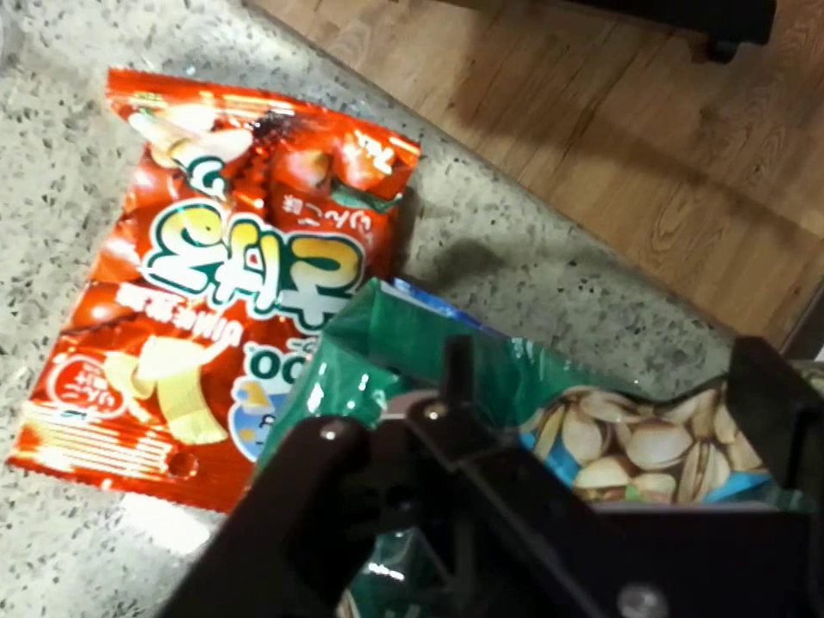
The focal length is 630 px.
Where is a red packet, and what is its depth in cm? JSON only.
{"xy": [196, 283], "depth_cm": 20.8}
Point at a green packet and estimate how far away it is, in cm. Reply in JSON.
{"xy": [652, 442], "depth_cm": 17.2}
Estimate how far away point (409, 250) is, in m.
0.22
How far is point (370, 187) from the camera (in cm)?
21.6
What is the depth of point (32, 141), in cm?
22.4
